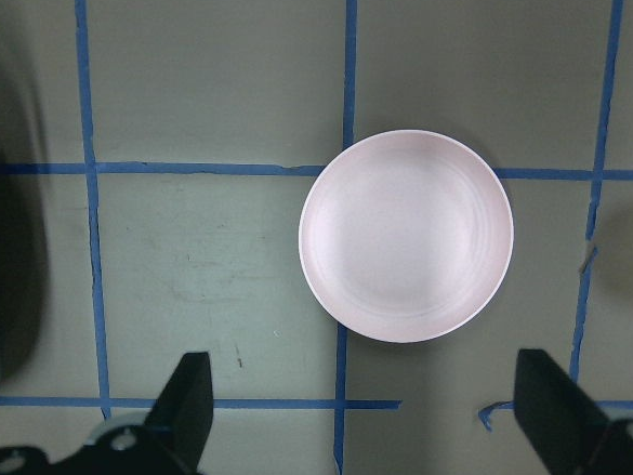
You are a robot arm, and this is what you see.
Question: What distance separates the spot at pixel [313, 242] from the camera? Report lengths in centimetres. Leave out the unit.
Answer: 47.2

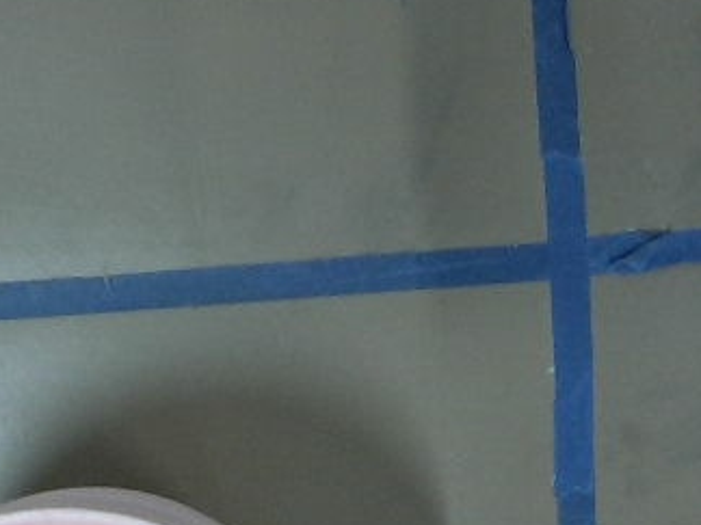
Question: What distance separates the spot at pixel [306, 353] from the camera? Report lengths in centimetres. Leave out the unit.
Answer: 25.7

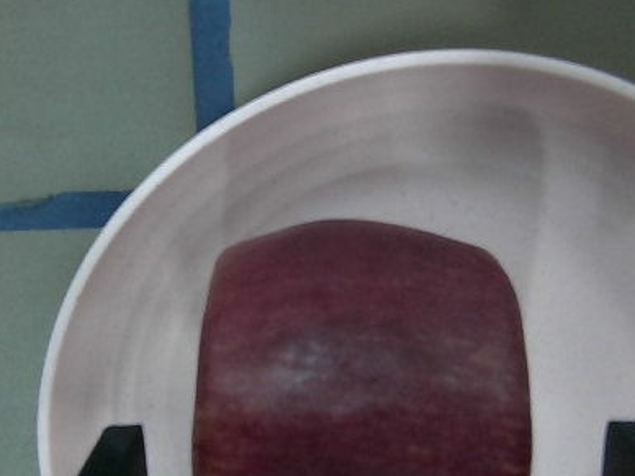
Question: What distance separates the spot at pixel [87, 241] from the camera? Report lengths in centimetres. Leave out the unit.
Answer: 20.1

